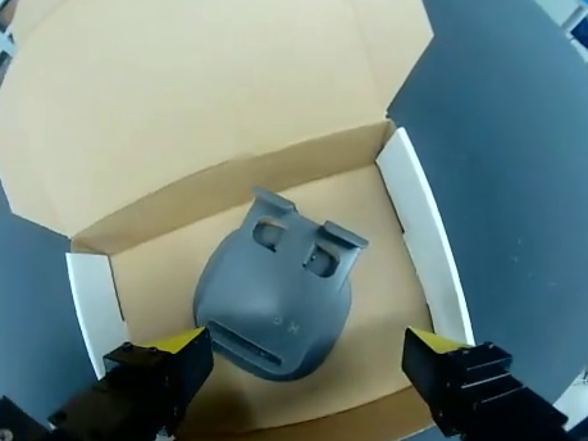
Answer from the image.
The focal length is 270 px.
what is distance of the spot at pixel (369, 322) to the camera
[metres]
0.142 metres, roughly.
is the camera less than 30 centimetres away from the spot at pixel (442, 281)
Yes.
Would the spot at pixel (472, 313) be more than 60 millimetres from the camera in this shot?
Yes.
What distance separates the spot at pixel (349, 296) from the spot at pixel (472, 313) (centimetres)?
~8.6 centimetres
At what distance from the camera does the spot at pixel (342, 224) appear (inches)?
It's about 6.1 inches away.
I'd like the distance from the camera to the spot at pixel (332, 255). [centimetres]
Around 13.7 centimetres.
